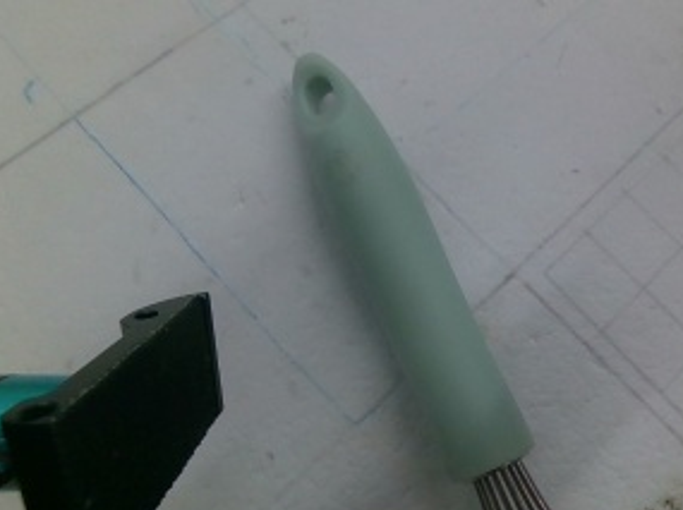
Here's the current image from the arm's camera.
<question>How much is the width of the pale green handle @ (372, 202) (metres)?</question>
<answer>0.023 metres</answer>
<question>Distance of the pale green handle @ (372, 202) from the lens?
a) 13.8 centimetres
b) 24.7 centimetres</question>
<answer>a</answer>
